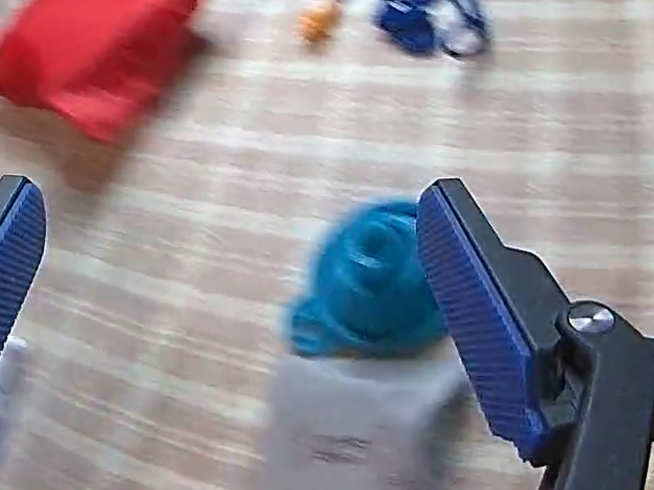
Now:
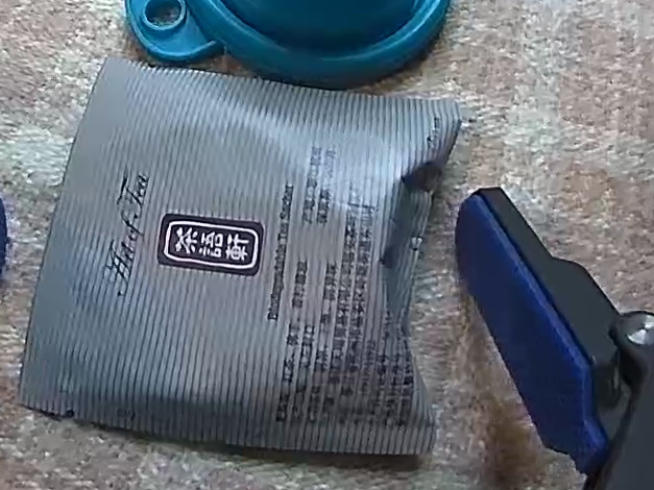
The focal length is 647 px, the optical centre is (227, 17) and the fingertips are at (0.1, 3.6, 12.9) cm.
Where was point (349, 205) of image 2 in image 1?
[412, 425]
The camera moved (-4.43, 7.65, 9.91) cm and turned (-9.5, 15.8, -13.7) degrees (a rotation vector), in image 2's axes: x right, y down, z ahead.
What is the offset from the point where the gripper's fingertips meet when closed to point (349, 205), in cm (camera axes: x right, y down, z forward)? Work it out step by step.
Same point in image 1: (412, 425)
Lens distortion: too large to triangulate
Estimated depth ≈ 10.5 cm
Right of the camera ≈ 2.1 cm
Down from the camera ≈ 3.2 cm
Offset = (right, down, depth) - fingertips = (2.1, 3.2, 10.5) - (0.1, 3.6, 12.9) = (2.0, -0.4, -2.4) cm
Between the fingers? maybe
